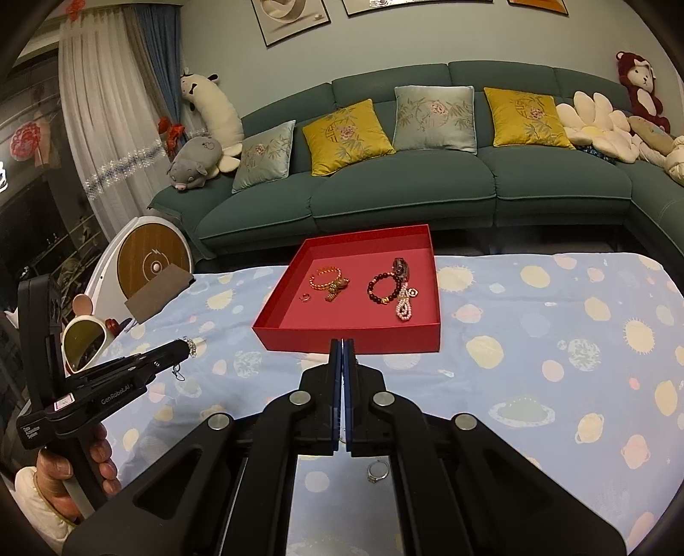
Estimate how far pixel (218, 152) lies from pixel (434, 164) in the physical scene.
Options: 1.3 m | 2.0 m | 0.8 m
1.3 m
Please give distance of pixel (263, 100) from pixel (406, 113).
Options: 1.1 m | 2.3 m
1.1 m
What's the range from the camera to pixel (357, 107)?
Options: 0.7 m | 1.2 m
1.2 m
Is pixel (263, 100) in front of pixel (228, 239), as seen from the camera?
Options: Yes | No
No
